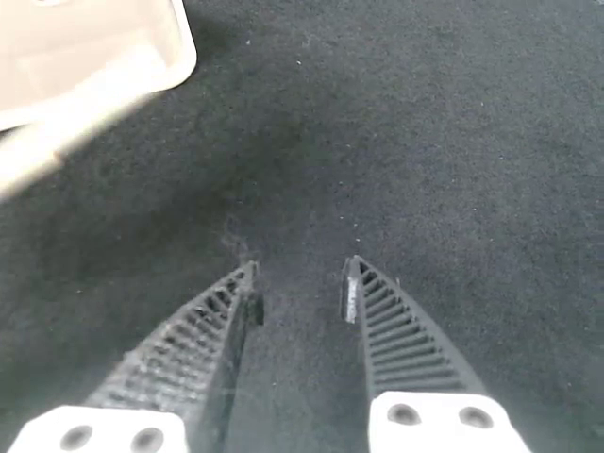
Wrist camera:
Not the pixel distance, the real one: how far is the basket @ (86, 48) from the point at (488, 210)?
0.187 meters.
What is the Euclidean distance between the point at (300, 281) and the blurred stick @ (66, 142)?
0.129 meters.
how far away is the blurred stick @ (66, 142) from the camera in this shot
0.202 meters.
What's the camera depth reading for the basket @ (86, 48)?
0.185 meters.
